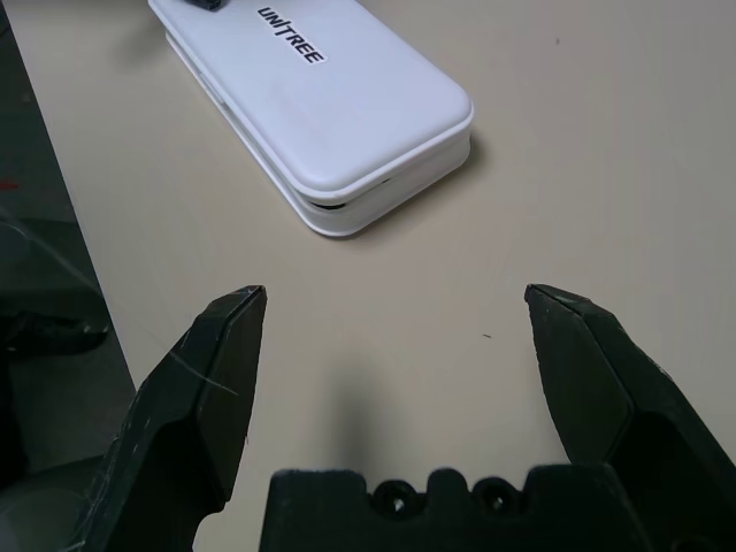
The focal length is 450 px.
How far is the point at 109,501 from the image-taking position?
2.55 inches

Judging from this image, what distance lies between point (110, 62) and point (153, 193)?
11.3 centimetres

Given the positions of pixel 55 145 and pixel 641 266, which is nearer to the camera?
pixel 641 266

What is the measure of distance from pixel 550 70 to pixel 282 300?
17.8cm

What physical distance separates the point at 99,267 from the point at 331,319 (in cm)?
11.1

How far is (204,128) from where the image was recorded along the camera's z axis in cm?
23.7

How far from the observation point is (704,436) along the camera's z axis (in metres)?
0.071

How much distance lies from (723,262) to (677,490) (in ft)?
0.469

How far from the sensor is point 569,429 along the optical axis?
0.097 meters

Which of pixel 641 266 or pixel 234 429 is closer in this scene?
pixel 234 429

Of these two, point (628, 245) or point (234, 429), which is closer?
point (234, 429)

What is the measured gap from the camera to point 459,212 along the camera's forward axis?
0.198 meters

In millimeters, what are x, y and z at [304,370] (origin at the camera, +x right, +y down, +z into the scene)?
(-22, 36, 174)

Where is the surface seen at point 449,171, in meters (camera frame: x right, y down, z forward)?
(0.040, -0.047, 0.206)

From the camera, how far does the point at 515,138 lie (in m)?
0.213

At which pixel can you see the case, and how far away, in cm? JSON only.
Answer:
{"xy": [344, 109], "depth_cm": 19.4}

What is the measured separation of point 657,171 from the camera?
0.645 ft

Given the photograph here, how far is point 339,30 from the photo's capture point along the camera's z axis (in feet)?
0.727
